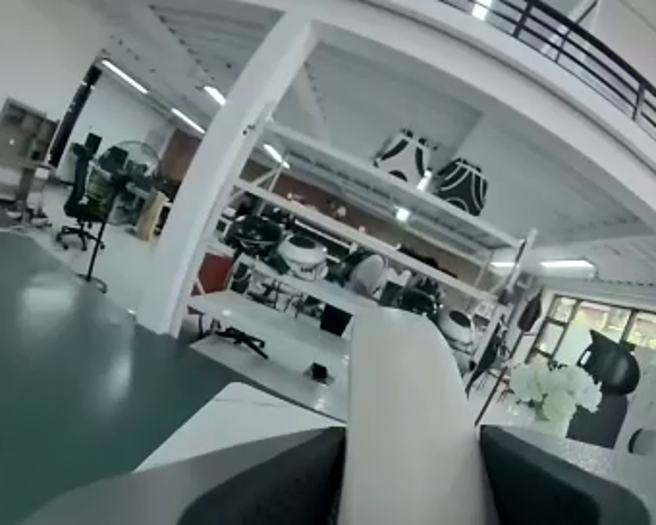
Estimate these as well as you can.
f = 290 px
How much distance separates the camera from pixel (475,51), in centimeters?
151.3 centimeters
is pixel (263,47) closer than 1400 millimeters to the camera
No
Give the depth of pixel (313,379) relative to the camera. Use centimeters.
268.3 centimeters
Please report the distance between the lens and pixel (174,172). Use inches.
279.5 inches
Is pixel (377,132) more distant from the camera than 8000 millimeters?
No
